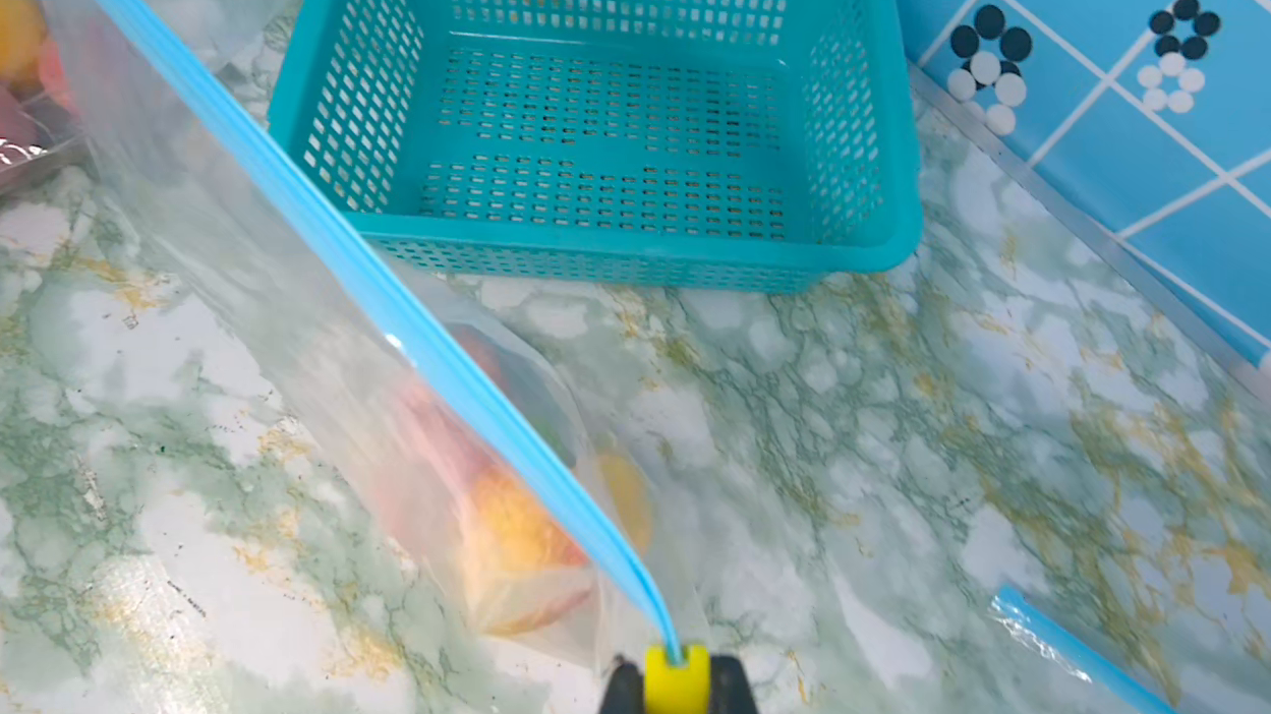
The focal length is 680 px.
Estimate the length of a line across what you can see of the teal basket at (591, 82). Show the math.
Actual span: about 35.8 cm
Edges: (287, 54), (912, 113)
Span in the image = sqrt((912 - 287)^2 + (113 - 54)^2) = 628 px
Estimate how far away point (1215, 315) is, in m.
0.491
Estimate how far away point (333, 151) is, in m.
0.396
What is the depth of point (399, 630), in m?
0.363
